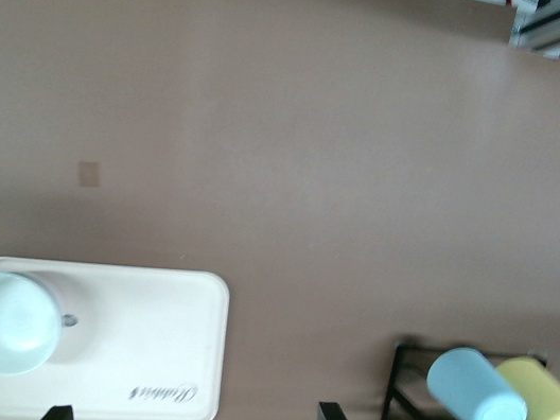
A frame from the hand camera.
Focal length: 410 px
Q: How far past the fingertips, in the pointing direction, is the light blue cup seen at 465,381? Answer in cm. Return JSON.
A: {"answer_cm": 29.7}
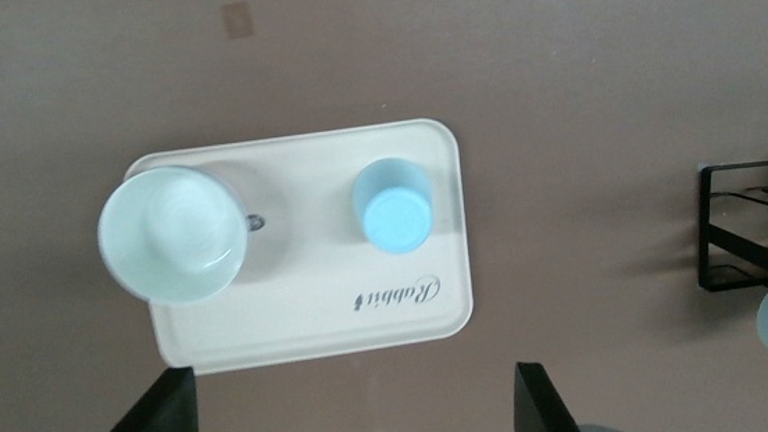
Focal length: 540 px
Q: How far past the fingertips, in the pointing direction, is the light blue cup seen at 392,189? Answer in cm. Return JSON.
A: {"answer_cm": 26.7}
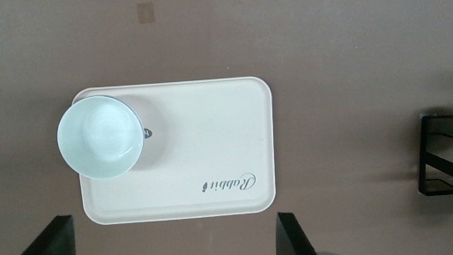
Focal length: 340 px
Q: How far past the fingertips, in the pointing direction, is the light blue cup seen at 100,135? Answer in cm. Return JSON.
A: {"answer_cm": 35.2}
